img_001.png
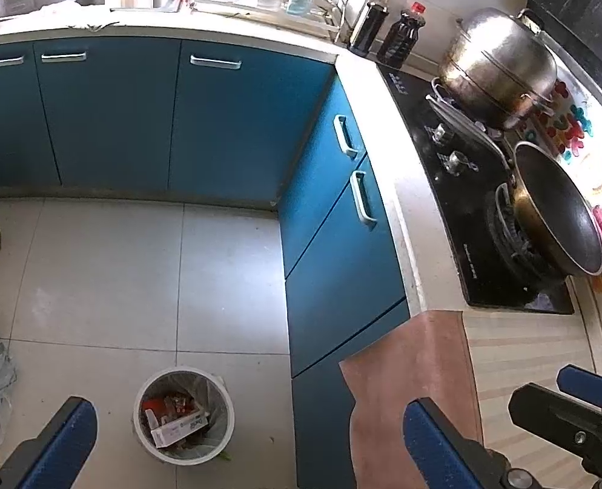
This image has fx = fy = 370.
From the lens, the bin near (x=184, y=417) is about 34.6 inches away.
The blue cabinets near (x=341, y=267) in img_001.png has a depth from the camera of 33.6 inches.
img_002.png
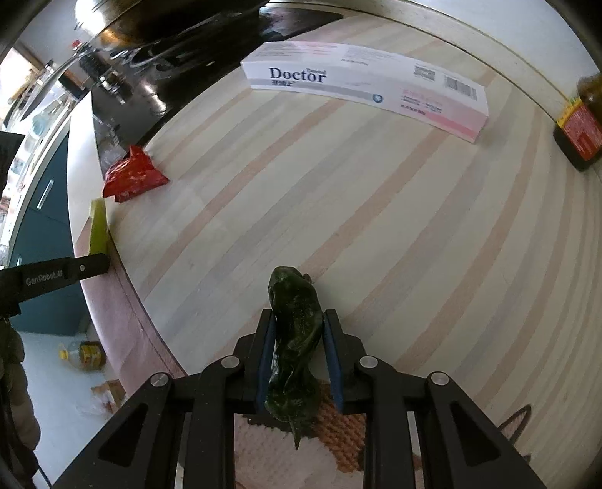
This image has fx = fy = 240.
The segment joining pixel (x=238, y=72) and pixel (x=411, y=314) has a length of 14.4 inches.
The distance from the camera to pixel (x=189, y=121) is 10.2 inches.
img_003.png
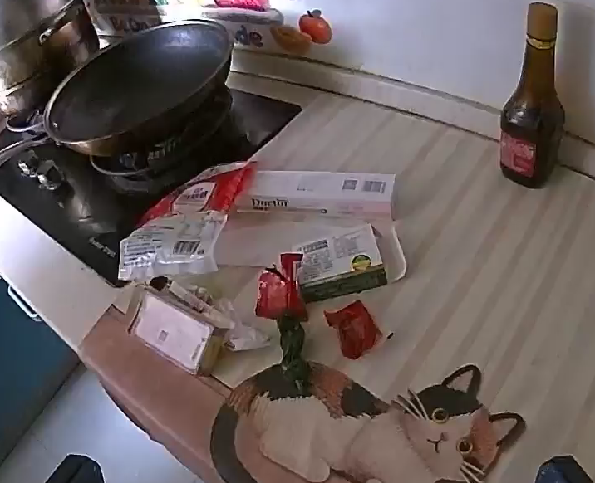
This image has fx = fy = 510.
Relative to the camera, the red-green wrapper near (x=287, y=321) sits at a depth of 21.4 inches.
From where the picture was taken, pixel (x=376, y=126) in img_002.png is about 8.3 inches away.
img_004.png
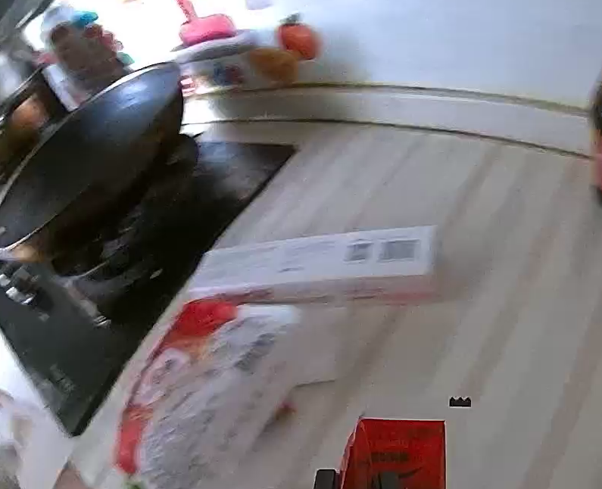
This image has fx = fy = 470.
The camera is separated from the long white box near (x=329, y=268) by 14.5 inches.
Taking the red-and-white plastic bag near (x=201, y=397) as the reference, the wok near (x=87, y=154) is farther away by 12.4 inches.
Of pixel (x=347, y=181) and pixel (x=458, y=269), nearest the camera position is pixel (x=458, y=269).
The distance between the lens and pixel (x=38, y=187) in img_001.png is 45.7 inches.
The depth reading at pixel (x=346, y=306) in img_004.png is 14.2 inches.
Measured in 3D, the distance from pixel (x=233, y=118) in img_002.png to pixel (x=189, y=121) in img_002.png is 2.9 inches.
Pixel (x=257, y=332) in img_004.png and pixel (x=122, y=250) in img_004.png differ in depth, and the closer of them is pixel (x=257, y=332) in img_004.png.
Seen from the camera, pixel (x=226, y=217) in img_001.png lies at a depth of 56.9 inches.
